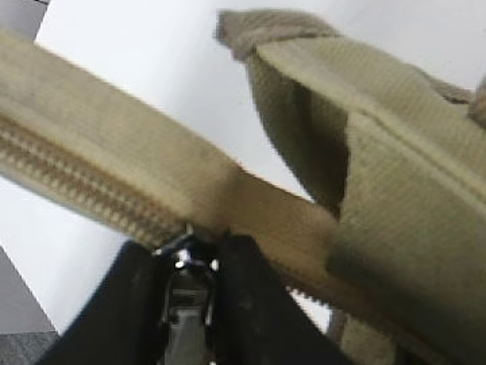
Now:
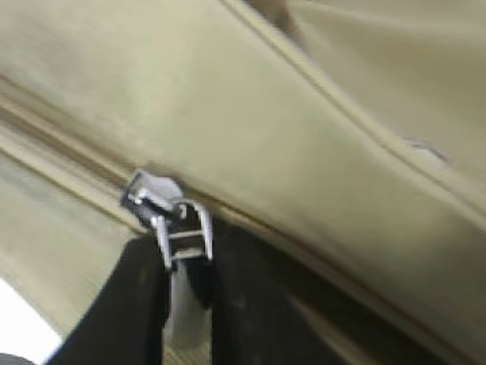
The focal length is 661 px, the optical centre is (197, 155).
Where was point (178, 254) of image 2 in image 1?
moved
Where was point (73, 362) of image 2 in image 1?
on the gripper
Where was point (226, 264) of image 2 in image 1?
on the gripper
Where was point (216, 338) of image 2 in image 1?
on the gripper
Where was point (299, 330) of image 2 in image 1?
on the gripper
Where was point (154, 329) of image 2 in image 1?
on the gripper
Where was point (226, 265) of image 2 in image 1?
on the gripper
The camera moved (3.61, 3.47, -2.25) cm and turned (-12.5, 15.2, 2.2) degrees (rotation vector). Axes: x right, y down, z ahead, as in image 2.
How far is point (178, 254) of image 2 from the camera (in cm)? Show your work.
In image 1: it moved, so can't triangulate
Depth by eye: about 11.3 cm
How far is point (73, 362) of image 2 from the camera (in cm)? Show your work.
In image 1: it moves with the camera, so can't triangulate
Depth by eye: about 8.0 cm
